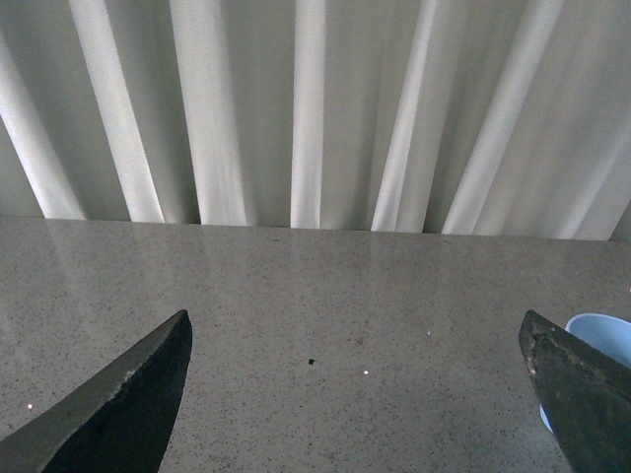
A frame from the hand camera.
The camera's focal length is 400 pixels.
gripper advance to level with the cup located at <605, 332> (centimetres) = 18.4
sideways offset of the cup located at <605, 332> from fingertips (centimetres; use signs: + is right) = +25.2
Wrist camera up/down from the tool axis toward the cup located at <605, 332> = down
